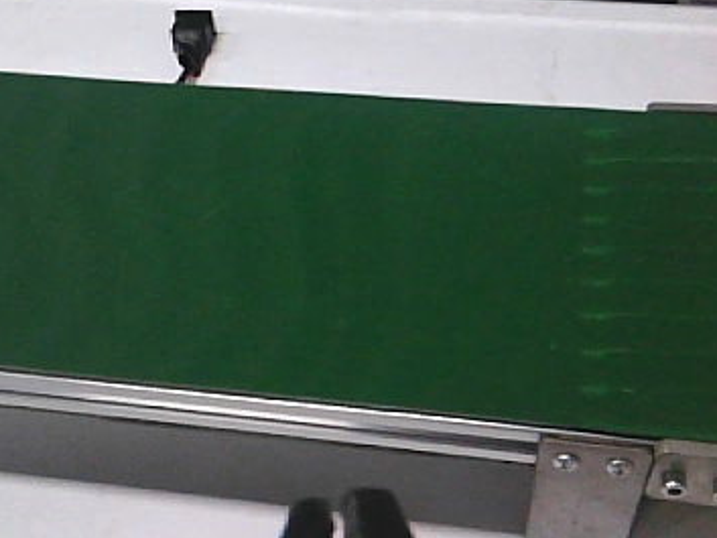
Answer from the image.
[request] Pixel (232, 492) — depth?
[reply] That's 361mm.
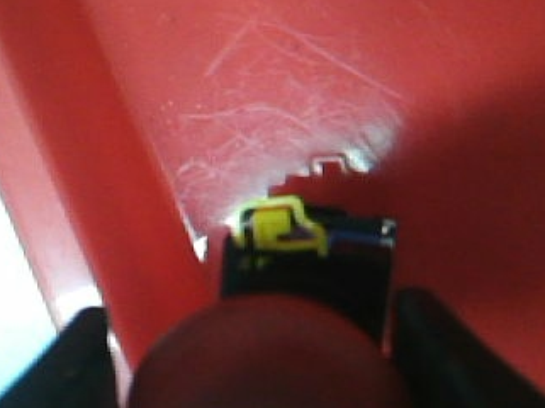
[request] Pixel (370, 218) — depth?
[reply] That's 160mm.
